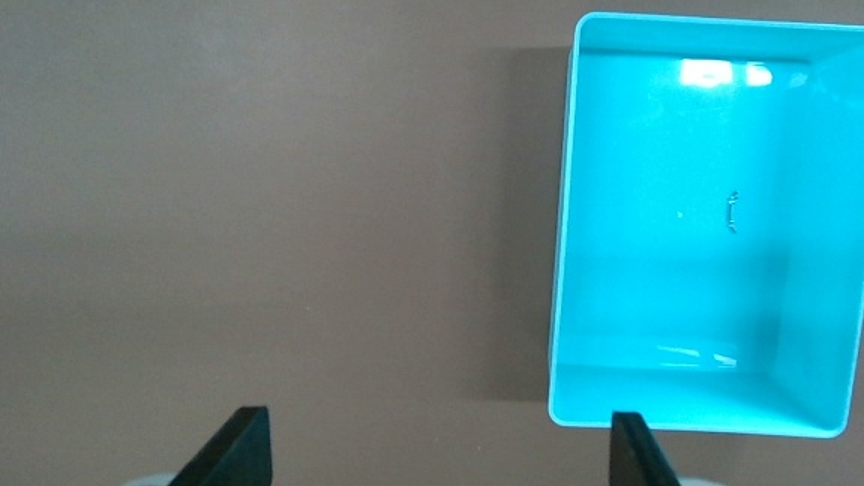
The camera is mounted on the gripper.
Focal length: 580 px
Operator: Am I to the right of the bin at (704, 285), meaning I should slide left? Answer yes or no.
Robot: No
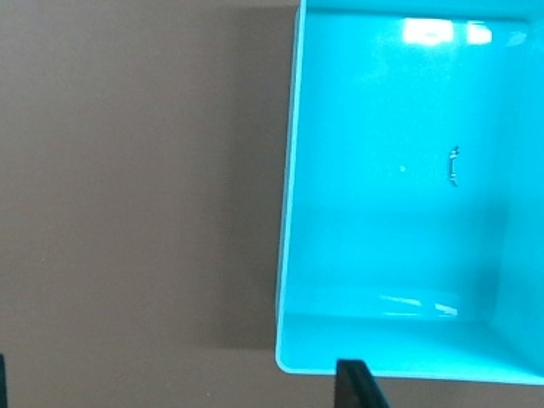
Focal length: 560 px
Operator: Am I to the right of the turquoise bin at (290, 195), meaning I should slide left? Answer yes or no.
Robot: No
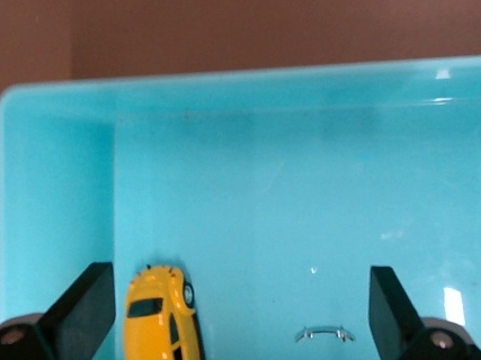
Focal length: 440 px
Operator: Am I to the right of the yellow beetle car, meaning I should slide left? Answer yes or no.
Robot: Yes
